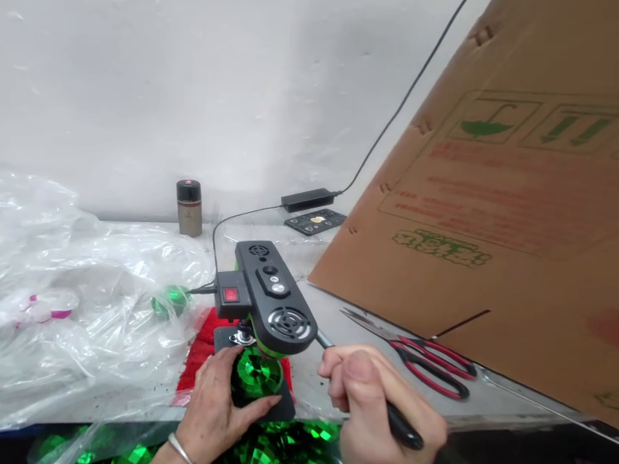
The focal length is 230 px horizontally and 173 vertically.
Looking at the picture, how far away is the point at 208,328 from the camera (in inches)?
14.54

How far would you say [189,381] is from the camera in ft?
0.959

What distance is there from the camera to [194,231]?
0.593 meters

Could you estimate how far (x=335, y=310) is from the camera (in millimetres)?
514

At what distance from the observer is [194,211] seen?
56.1cm

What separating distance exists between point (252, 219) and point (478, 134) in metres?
0.375

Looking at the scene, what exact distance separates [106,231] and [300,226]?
48.2cm

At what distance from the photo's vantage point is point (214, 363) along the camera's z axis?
10.80 inches

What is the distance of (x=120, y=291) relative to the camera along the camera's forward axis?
0.378m

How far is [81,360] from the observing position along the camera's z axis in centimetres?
21.5

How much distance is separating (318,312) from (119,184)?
2.219 ft

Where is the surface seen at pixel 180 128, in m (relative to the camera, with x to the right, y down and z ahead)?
(-0.310, -0.348, 0.531)

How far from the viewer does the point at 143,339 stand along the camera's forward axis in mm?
312

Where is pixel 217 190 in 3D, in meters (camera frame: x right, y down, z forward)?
(-0.261, -0.167, 0.656)

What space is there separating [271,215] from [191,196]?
8.26 inches

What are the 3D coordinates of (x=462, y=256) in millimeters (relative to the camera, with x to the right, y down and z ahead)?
(199, 47, 419)

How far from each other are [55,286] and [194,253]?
29.6 cm

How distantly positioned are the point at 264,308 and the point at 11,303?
40.0 cm
